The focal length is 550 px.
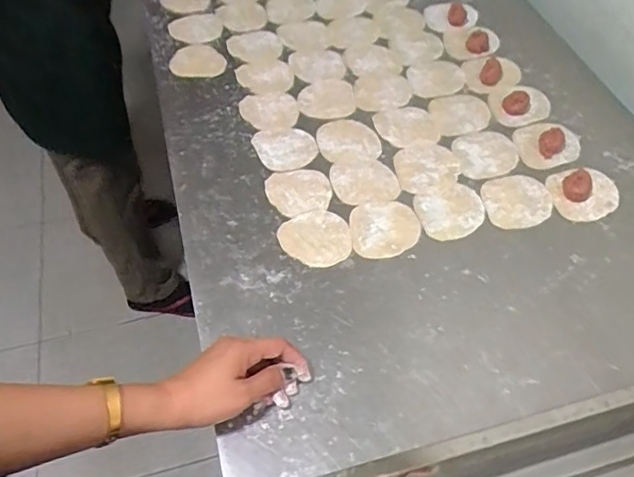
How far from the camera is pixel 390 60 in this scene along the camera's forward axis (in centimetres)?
78.7

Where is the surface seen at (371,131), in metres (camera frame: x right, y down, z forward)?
(0.070, -0.137, 0.709)

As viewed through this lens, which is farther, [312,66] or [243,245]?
[312,66]

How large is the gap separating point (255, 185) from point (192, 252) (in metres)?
0.12

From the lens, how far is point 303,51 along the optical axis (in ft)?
2.56

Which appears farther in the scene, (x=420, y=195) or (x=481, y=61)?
(x=481, y=61)

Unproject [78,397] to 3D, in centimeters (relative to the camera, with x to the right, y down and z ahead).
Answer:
(-17.3, 11.5, 40.2)

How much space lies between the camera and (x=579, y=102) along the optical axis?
0.75 meters

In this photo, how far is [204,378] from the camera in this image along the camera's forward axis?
0.46 metres

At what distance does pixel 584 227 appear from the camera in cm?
62.4

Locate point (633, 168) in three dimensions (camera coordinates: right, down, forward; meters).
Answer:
(0.389, -0.086, 0.681)

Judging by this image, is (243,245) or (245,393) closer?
(245,393)

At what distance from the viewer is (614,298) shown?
576mm

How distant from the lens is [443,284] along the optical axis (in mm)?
577

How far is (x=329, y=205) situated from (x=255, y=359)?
0.22 metres

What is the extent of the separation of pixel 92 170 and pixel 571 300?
891 mm

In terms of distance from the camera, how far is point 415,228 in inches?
24.01

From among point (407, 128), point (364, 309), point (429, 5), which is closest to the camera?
point (364, 309)

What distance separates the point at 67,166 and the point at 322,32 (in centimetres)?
58.1

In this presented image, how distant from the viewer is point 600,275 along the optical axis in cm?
59.0

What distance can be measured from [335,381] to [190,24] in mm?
539

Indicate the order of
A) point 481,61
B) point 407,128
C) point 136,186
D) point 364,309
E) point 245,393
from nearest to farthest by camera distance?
point 245,393
point 364,309
point 407,128
point 481,61
point 136,186

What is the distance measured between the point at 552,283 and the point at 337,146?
0.962ft
